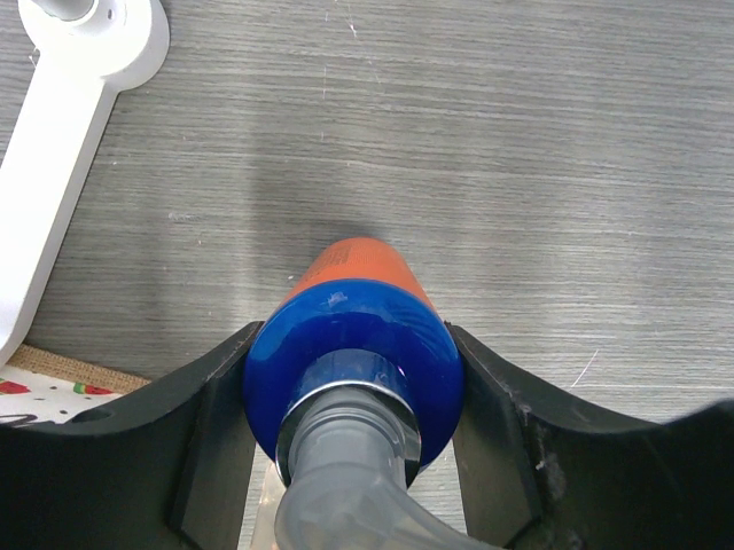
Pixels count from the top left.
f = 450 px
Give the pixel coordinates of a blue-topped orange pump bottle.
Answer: (350, 350)
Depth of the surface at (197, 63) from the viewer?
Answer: Approx. 236 millimeters
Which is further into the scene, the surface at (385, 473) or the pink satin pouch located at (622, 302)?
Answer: Not in frame
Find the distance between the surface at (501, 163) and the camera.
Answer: Approx. 258 millimeters
